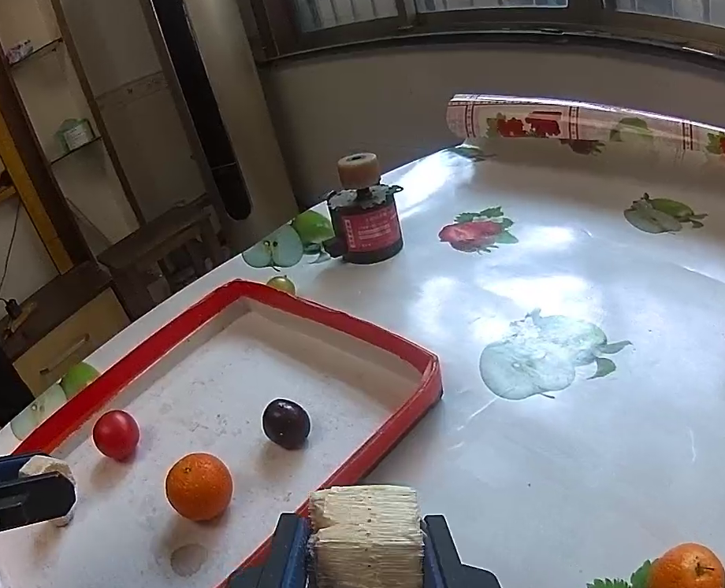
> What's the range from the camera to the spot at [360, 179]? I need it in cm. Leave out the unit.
39.0
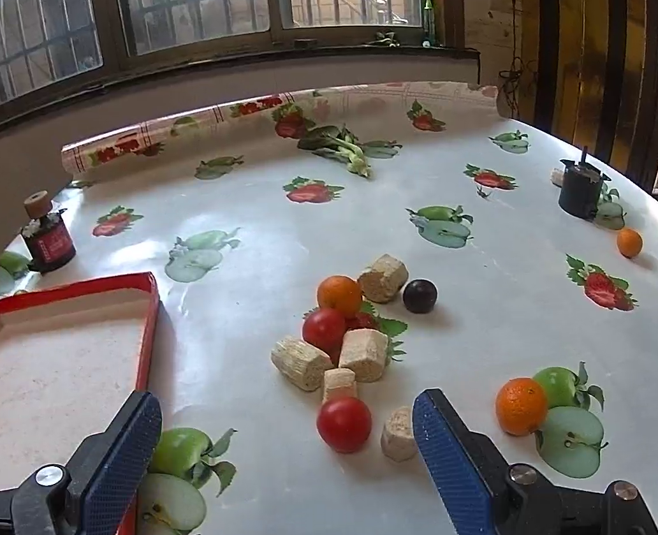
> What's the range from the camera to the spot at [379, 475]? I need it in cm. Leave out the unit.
20.4
